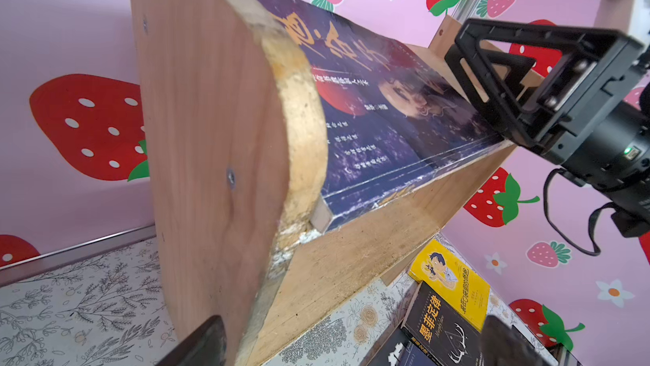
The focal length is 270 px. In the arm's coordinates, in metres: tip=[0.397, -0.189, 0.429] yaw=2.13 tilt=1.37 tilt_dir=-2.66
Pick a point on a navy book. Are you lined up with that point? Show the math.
Navy book: at (407, 131)
Going straight down, the gripper lands: below the image
Offset right in the image ~ 0.021 m
Offset up in the image ~ 0.094 m
Image right, in the arm's axes = (cos(yaw), sin(yaw)) = (cos(2.13), sin(2.13)) = (-0.531, 0.848)
Image up, in the arm's axes = (-sin(yaw), cos(yaw)) = (-0.848, -0.531)
Move = offset right * image right + offset up * image up = 0.021 * (-0.531, 0.848) + 0.094 * (-0.848, -0.531) = (-0.091, -0.032) m
Goal = tip + move = (0.397, -0.189) + (-0.091, -0.032) = (0.306, -0.221) m
Distance to move = sqrt((-0.091)**2 + (-0.032)**2) = 0.096 m
Lined up (within 0.02 m)? 0.096 >= 0.02, so no
